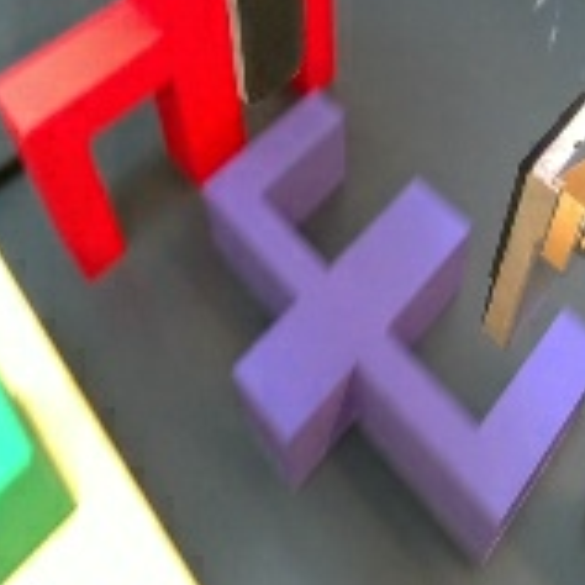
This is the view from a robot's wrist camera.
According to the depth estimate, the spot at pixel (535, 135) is 29 cm from the camera.
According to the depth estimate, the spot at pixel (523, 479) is 18 cm from the camera.
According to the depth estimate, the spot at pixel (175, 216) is 29 cm from the camera.
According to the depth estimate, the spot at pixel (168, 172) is 30 cm from the camera.
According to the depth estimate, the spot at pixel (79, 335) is 26 cm from the camera.
